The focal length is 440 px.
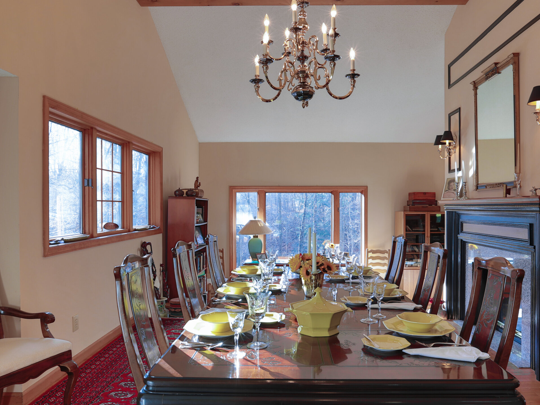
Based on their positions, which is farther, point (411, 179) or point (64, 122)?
point (411, 179)

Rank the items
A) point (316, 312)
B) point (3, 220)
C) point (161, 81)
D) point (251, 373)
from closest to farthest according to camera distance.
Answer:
point (251, 373) → point (316, 312) → point (3, 220) → point (161, 81)

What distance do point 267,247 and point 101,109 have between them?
414 centimetres

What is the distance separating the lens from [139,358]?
174 cm

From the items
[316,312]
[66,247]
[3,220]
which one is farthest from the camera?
[66,247]

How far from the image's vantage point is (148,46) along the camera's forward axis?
4.84 metres

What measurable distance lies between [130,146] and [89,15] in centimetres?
131

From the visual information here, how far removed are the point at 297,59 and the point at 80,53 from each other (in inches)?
70.8

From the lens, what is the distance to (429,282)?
279cm

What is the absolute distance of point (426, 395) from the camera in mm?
1315

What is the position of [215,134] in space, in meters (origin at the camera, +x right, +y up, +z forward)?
(-0.86, 1.07, 6.91)

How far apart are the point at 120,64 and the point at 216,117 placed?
243cm

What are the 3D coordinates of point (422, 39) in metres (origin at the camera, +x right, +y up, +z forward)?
(1.74, 1.86, 4.98)

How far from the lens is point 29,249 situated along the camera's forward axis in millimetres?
2756

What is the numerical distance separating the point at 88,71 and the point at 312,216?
4.42 m

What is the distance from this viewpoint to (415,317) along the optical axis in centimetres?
195

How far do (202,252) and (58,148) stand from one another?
3081mm

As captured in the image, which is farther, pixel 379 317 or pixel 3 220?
pixel 3 220

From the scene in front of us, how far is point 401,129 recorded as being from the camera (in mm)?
6645

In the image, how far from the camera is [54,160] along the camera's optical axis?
3222 mm

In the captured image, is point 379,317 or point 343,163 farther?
point 343,163

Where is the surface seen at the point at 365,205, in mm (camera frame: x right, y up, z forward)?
(1531, -54, 6948)

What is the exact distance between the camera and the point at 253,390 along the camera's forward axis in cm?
133
